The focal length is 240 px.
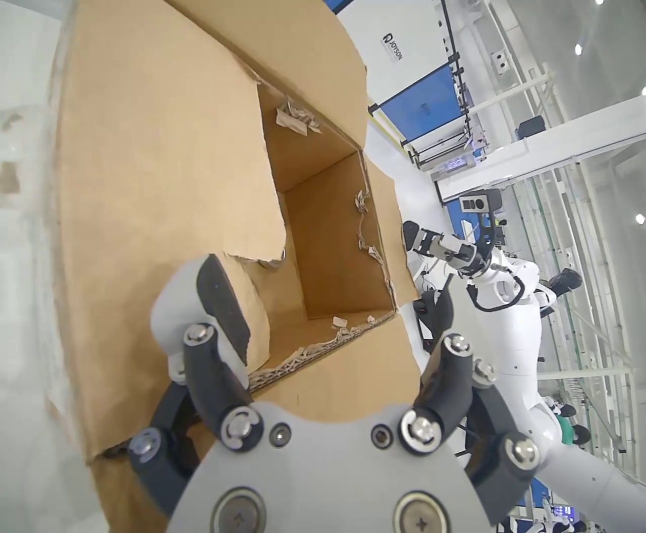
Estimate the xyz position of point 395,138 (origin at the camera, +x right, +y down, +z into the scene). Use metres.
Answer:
(1.093, -2.130, 3.938)

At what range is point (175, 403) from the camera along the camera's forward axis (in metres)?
0.08

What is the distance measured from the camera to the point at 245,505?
52 mm

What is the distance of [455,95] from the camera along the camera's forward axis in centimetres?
318.7

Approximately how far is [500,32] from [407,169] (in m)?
4.29

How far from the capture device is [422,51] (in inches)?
91.94

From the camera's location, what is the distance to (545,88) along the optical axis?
5.15 metres

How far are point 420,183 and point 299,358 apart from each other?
540.9cm

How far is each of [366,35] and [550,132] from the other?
17.226 ft

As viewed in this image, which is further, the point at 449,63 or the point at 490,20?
the point at 490,20

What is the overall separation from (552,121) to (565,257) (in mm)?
3338

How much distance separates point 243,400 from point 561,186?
8.38 m

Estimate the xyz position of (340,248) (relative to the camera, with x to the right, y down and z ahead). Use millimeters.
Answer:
(18, -28, 368)

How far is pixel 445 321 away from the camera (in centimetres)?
9.1

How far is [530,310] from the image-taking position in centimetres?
42.3

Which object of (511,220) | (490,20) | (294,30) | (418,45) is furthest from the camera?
(511,220)

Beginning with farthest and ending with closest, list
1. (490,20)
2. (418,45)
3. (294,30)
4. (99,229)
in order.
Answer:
1. (490,20)
2. (418,45)
3. (294,30)
4. (99,229)

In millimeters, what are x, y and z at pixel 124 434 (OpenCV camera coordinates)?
(-79, 65, 86)

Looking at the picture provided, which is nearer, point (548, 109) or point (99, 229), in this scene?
point (99, 229)

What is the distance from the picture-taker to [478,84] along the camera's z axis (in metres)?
5.41

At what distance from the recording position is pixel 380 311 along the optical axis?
0.32m

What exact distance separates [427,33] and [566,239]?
6.45 metres

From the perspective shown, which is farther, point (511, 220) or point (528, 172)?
point (511, 220)
